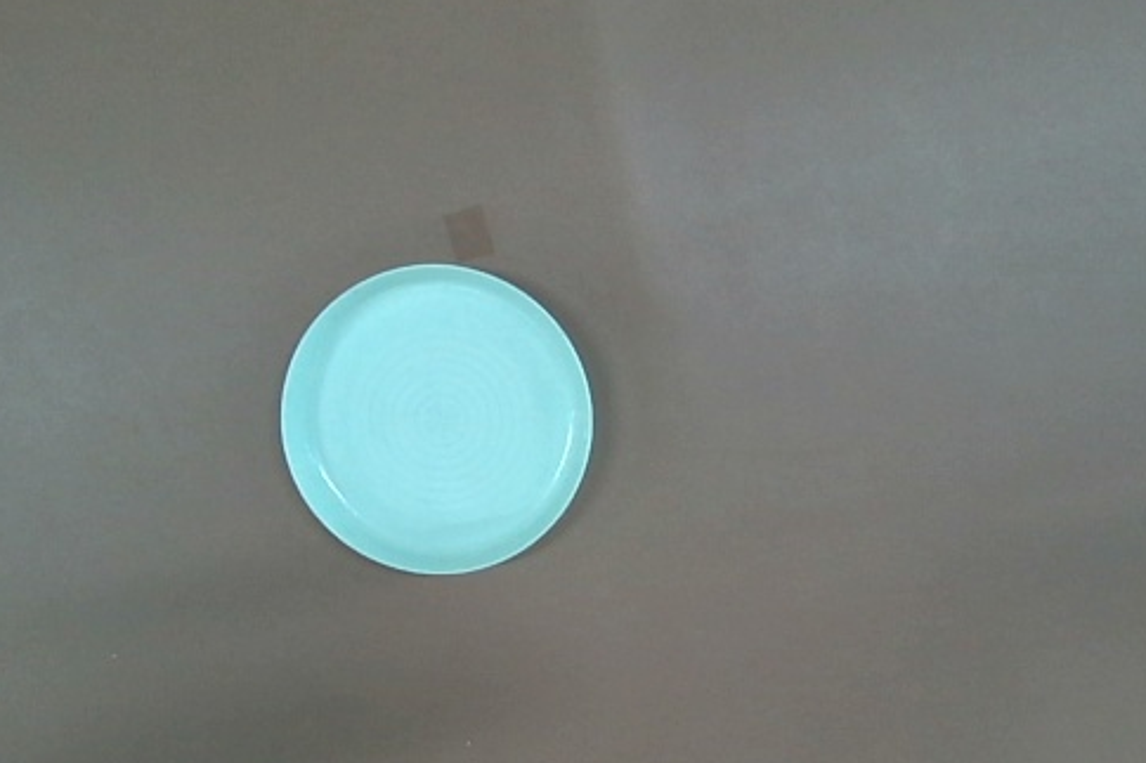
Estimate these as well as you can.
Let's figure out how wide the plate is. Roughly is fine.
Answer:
~19 cm
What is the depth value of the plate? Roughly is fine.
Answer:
~56 cm
